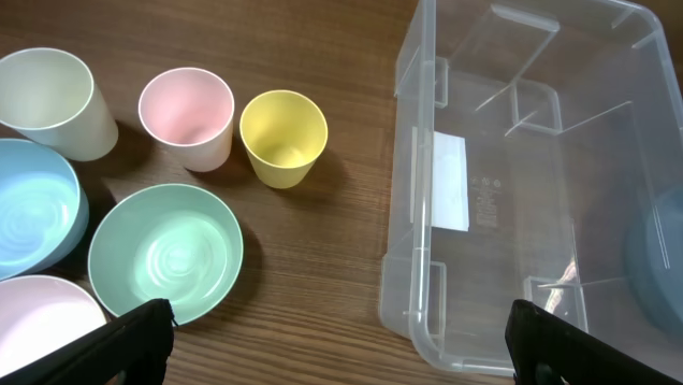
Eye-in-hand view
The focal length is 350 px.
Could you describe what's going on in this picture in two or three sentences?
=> Pastel cups and bowls are grouped on the left side of a brown wood-grain surface, with a large transparent bin on the right. Two dark gripper fingers reach in from the bottom edge of the view.
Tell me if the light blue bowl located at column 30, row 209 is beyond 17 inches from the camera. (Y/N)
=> N
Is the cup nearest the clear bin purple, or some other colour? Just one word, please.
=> Yellow
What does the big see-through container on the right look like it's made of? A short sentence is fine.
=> It looks like it's made of clear plastic.
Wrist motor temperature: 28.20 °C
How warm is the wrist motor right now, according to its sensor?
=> 28.20 °C
